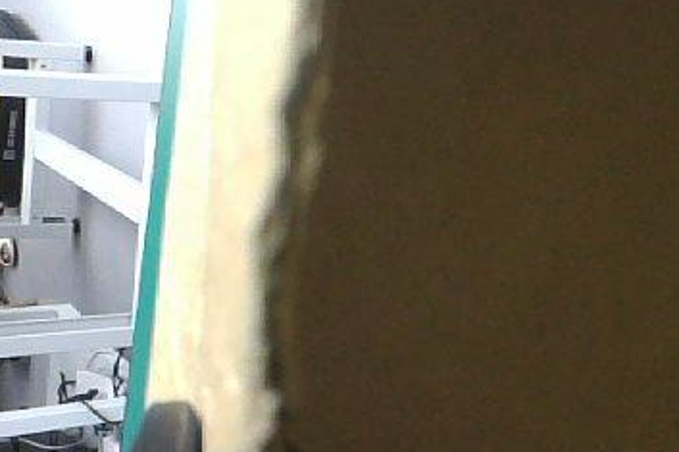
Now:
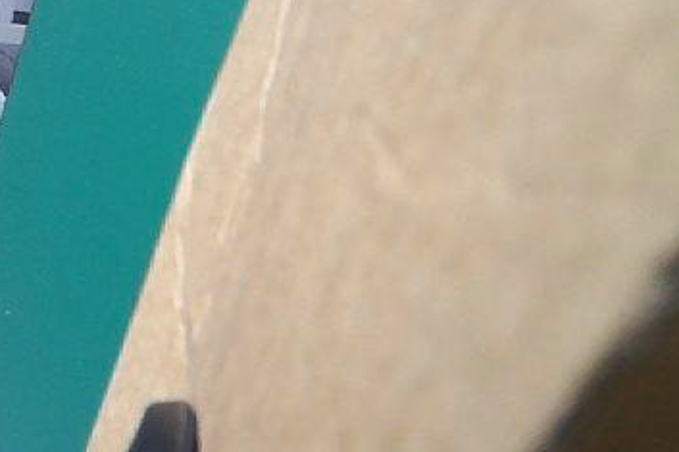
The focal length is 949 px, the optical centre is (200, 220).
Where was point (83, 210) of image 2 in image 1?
hidden
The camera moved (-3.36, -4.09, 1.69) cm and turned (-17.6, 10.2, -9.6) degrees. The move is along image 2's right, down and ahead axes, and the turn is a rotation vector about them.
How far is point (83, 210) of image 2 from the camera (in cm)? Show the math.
In image 1: hidden, so can't triangulate
Depth ≈ 51.4 cm
